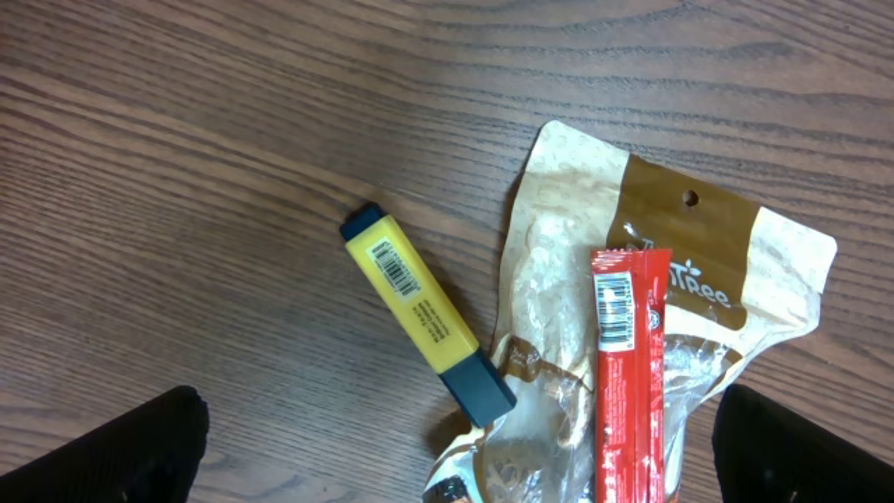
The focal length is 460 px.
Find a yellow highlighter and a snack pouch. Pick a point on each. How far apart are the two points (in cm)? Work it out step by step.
Yellow highlighter: pixel (380, 249), depth ≈ 20.4 cm
Snack pouch: pixel (601, 200), depth ≈ 20.3 cm
Gap in the image plane ≈ 10.1 cm
Depth gap = 20.4 - 20.3 = 0.1 cm
Total distance = √(gap in the image plane² + depth gap²) = √(10.1² + 0.1²) = 10.1 cm
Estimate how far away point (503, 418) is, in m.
0.220
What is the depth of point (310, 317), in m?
0.227
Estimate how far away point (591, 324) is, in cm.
19.8
